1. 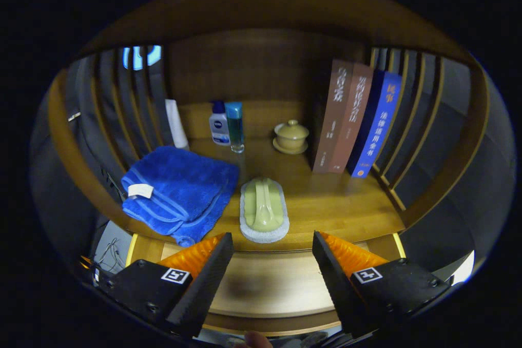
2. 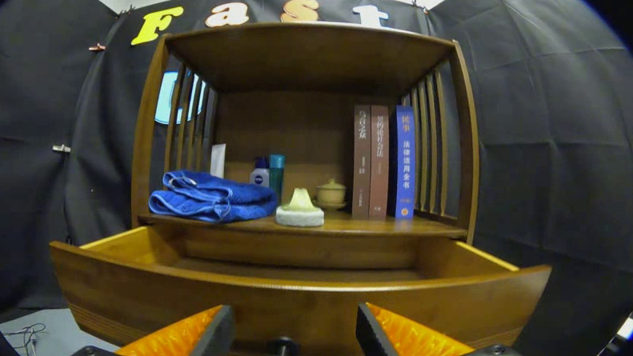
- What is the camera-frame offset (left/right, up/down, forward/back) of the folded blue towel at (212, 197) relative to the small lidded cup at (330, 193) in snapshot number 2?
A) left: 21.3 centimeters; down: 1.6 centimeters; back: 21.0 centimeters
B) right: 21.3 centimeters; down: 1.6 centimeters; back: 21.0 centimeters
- A)
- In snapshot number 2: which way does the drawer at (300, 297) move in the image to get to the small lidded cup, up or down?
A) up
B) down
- A)
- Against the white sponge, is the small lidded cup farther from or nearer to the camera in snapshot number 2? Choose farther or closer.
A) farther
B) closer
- A)
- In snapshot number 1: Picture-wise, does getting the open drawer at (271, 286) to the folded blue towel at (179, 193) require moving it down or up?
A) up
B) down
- A)
